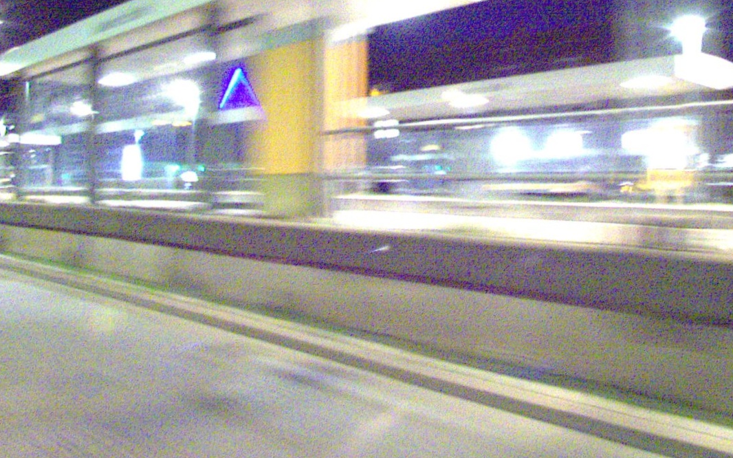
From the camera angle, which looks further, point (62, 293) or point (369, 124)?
point (62, 293)

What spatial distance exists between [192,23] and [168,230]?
9.51ft

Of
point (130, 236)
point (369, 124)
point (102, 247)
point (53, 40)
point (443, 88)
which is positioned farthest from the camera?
point (443, 88)

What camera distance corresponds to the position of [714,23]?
38.8 m

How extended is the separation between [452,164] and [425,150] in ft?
0.81

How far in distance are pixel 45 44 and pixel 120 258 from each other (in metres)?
4.72

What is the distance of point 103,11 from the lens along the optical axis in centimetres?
1058

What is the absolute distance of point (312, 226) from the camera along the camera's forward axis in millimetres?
6571

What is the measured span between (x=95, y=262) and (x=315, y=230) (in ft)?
17.5

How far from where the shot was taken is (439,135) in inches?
221

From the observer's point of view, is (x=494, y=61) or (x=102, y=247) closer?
(x=102, y=247)

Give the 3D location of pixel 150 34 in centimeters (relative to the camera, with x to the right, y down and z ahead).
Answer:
(-315, -281, 1037)

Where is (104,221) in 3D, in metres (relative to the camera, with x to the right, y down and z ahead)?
(-3.60, -0.13, 10.16)

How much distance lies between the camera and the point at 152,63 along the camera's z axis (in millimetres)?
12856

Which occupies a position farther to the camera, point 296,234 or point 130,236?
point 130,236

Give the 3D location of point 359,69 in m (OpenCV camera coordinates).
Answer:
(-0.57, -13.28, 58.04)

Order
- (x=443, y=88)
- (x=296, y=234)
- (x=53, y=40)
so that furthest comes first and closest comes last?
1. (x=443, y=88)
2. (x=53, y=40)
3. (x=296, y=234)

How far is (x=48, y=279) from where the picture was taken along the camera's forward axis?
10.2m

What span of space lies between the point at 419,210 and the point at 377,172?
7.62ft

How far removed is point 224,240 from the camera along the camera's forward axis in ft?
25.3

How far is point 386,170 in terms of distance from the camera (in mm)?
6106

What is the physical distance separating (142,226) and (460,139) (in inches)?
207

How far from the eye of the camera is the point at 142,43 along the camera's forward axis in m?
9.95
